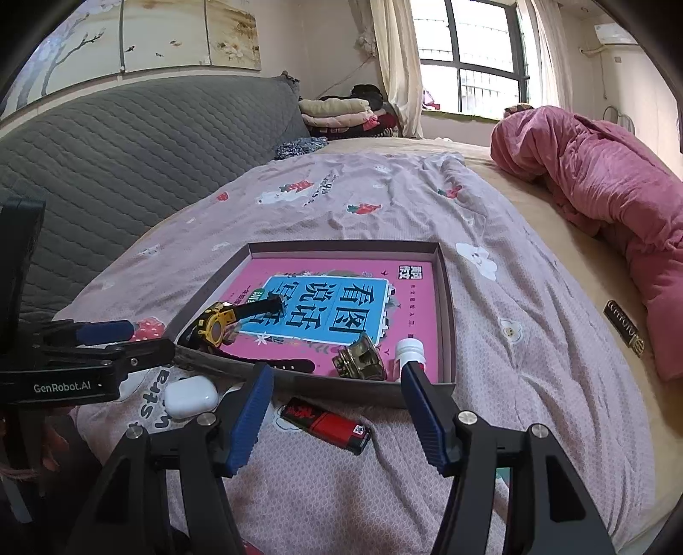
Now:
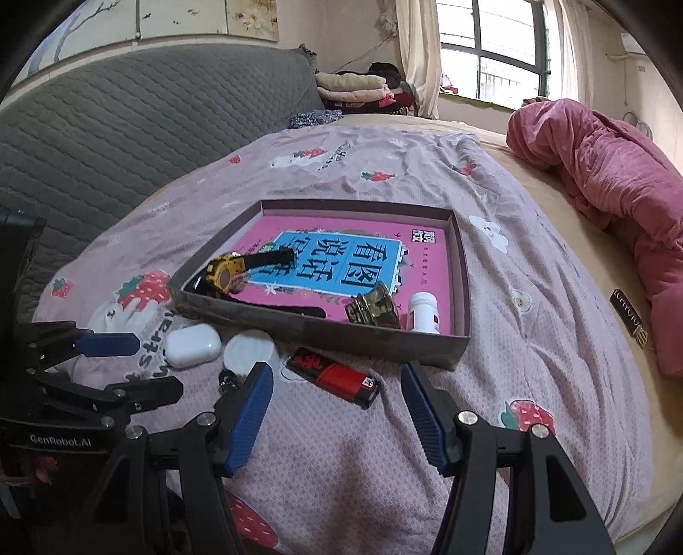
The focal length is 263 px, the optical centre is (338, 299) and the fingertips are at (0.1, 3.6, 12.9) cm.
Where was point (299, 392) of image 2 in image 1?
[293, 441]
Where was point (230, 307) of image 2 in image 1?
[223, 361]
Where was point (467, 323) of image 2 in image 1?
[453, 367]
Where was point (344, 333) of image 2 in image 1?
[333, 386]
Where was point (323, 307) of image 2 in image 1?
[312, 359]
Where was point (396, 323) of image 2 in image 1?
[383, 374]
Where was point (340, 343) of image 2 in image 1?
[330, 393]
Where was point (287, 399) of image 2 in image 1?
[282, 448]
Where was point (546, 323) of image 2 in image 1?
[537, 350]
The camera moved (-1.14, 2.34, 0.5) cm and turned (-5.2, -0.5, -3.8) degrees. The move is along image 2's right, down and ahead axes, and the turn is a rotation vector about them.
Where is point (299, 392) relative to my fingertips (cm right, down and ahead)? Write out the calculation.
Match in image 1: (293, 441)
Lens distortion: too large to triangulate
Depth by eye ≈ 19.9 cm
Right of the camera ≈ -3.2 cm
Down from the camera ≈ 7.5 cm
From the fingertips = (right, down, depth) − fingertips = (-3.2, 7.5, 19.9) − (0.1, 3.6, 12.9) = (-3.3, 3.9, 7.0) cm
Between the fingers? no
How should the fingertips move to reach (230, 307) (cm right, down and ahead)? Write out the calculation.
Match in image 1: (223, 361)
Lens distortion: too large to triangulate
Depth by eye ≈ 22.0 cm
Right of the camera ≈ -9.6 cm
Down from the camera ≈ 0.7 cm
From the fingertips = (right, down, depth) − fingertips = (-9.6, 0.7, 22.0) − (0.1, 3.6, 12.9) = (-9.7, -2.9, 9.1) cm
Between the fingers? no
